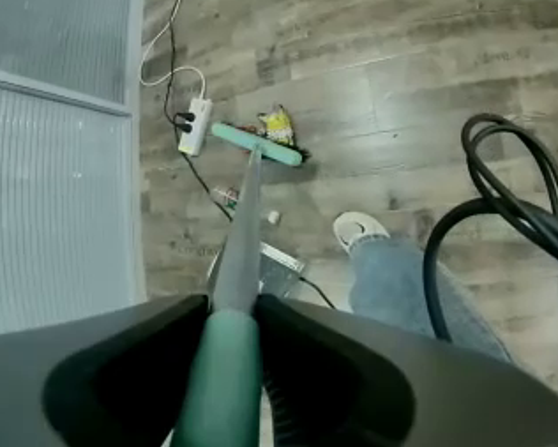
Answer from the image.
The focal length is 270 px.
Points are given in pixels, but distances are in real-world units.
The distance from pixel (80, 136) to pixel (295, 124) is 812 millimeters.
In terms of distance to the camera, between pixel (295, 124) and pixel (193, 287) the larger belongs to pixel (193, 287).
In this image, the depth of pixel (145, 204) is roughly 1053 millimeters.
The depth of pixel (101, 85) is 862 millimeters.
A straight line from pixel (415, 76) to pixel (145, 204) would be 1087 millimeters long.
